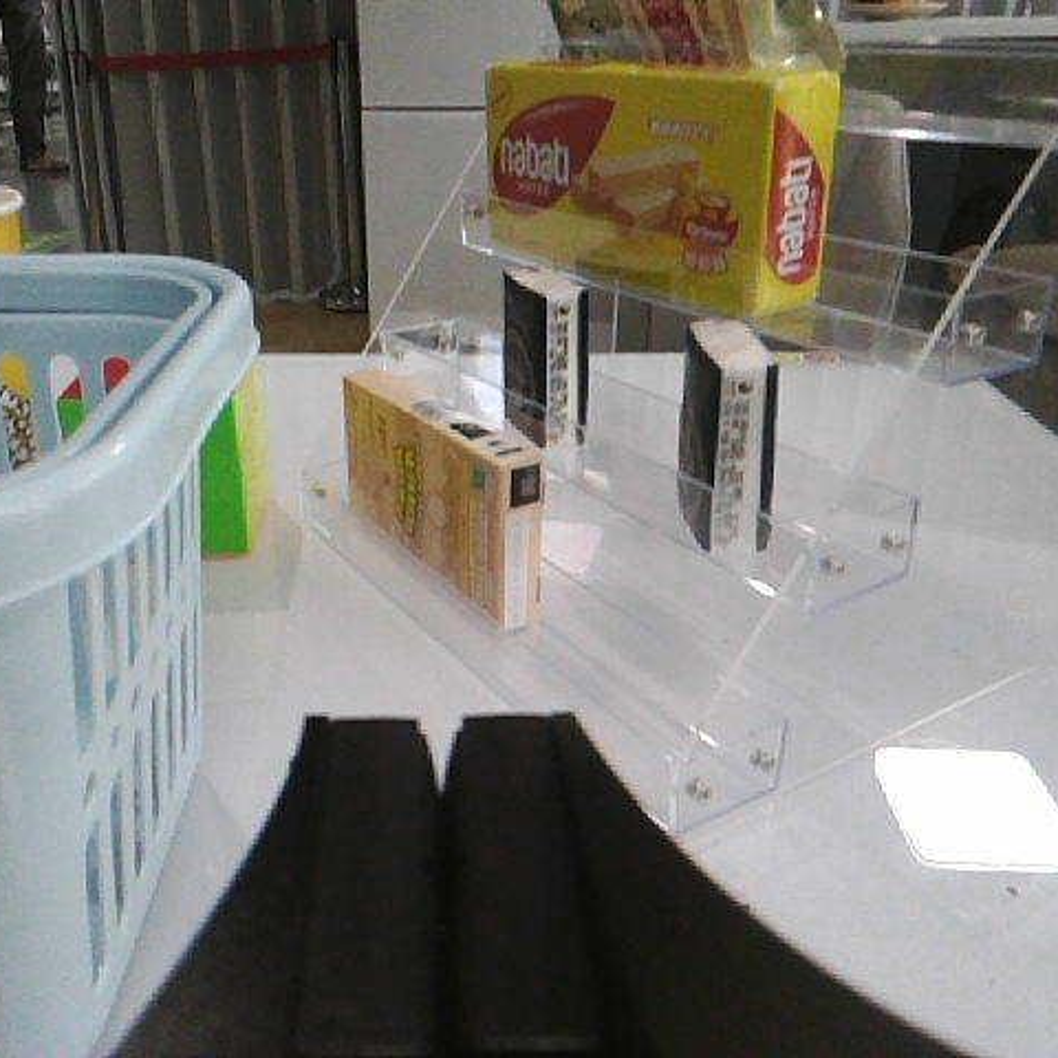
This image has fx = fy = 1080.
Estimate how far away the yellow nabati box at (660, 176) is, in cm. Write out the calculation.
True size ≈ 9.2 cm
Edge pixels: (656, 289), (664, 67)
Apparent size = sqrt((664 - 656)^2 + (289 - 67)^2) = 222 px
Distance = focal length * true size / apparent size = 1080 * 9.2 / 222 = 44.8 cm
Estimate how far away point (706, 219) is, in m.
0.451
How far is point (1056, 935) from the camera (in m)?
0.336
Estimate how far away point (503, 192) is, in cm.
56.9
